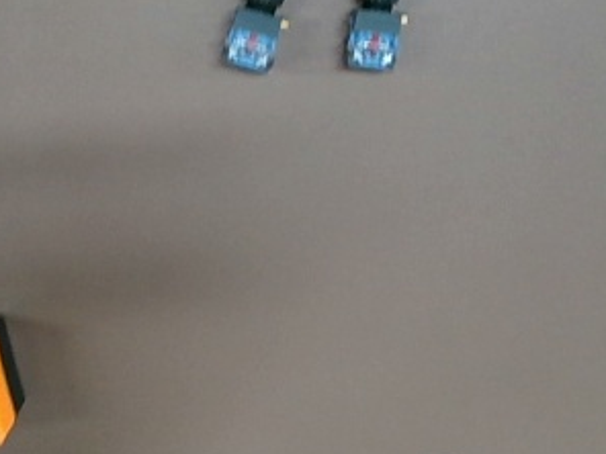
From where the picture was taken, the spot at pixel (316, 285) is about 62.6 cm away.
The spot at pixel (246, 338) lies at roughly 63.3 cm from the camera.
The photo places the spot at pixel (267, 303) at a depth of 62.7 cm.
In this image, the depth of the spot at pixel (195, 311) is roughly 62.4 cm.
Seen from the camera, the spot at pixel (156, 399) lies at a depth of 64.1 cm.
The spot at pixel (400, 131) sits 60.0 cm from the camera.
